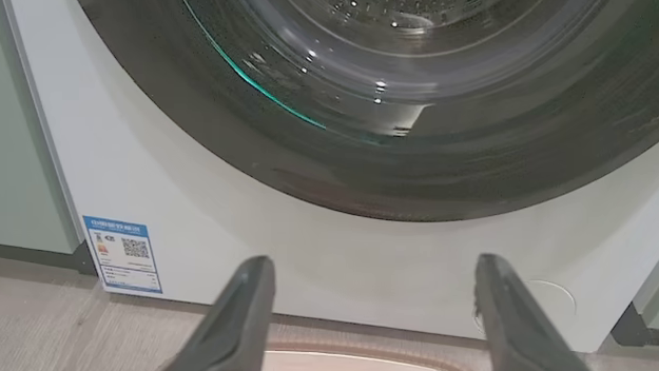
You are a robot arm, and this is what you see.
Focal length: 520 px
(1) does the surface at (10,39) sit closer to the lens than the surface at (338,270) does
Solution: Yes
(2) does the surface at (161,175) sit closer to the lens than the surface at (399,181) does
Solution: No
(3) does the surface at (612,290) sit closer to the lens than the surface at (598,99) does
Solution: No
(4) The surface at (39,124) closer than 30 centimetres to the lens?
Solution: No
